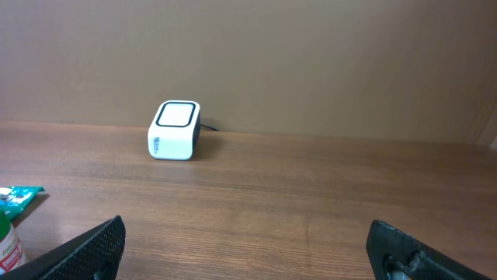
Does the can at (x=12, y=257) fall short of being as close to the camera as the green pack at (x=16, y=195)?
no

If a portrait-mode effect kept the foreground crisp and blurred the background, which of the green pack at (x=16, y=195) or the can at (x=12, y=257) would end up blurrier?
the green pack

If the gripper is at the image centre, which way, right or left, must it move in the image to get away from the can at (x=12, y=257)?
right

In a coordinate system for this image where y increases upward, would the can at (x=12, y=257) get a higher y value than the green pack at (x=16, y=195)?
no

